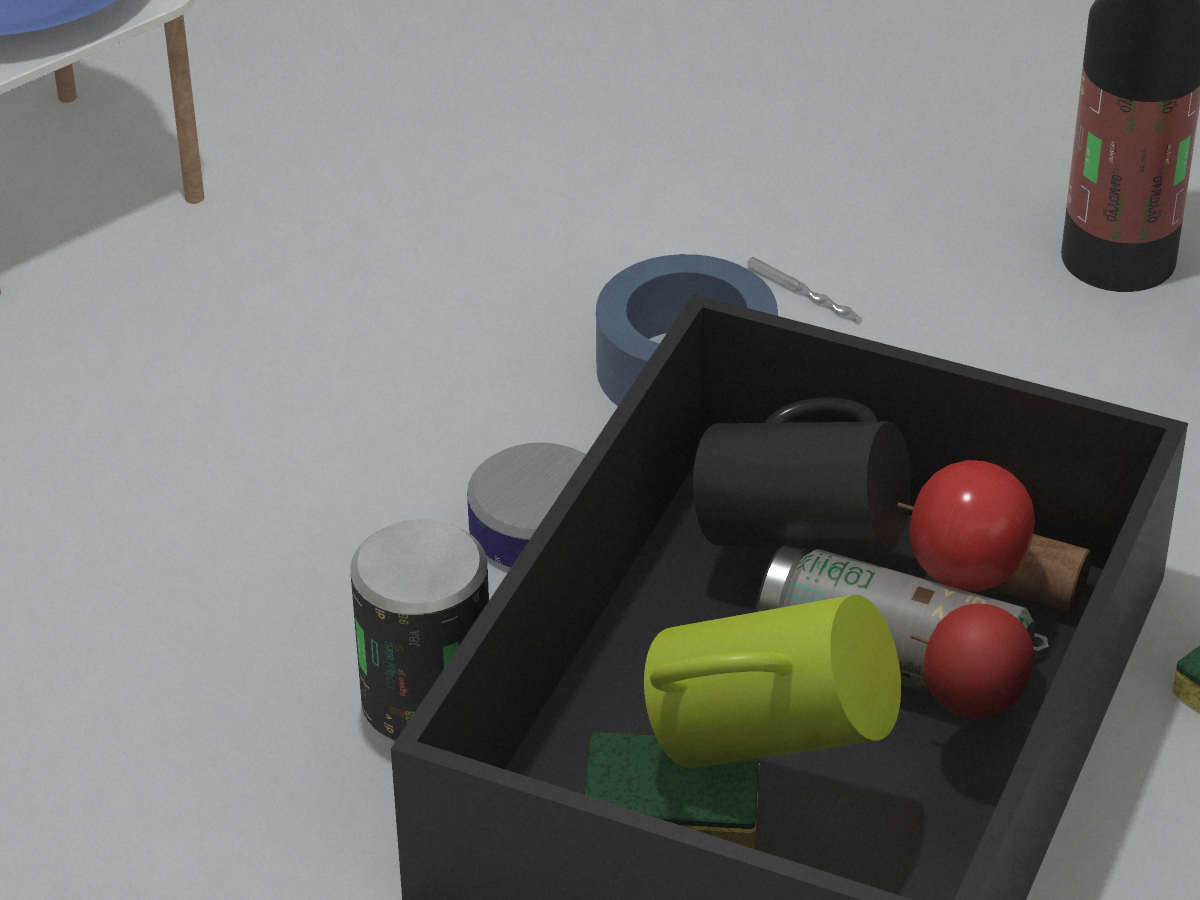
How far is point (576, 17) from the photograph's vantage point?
88.03 inches

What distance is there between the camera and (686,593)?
1.769m

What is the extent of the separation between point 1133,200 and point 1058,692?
0.496 metres

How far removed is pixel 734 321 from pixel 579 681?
0.769 feet

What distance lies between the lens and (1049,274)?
1.999 meters

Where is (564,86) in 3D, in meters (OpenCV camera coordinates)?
(-0.025, -0.260, 2.168)

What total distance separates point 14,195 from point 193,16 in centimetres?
24.3

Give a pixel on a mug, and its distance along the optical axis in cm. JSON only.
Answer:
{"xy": [803, 479], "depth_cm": 169.4}

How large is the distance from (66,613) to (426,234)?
412 mm

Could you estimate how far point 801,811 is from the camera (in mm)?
1640

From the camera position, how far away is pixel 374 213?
205.6cm

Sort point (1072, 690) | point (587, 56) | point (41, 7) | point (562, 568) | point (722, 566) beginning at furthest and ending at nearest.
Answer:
point (587, 56)
point (41, 7)
point (722, 566)
point (562, 568)
point (1072, 690)

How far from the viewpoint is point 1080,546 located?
1.778 m

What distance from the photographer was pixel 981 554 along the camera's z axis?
1667 millimetres

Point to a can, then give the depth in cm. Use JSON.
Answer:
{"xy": [412, 612], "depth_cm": 161.0}

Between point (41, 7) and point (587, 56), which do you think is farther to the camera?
point (587, 56)

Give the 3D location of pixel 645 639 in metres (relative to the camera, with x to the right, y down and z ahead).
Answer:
(0.026, 0.109, 1.740)

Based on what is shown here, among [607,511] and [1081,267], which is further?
[1081,267]

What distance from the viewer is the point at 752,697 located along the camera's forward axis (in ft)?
5.072
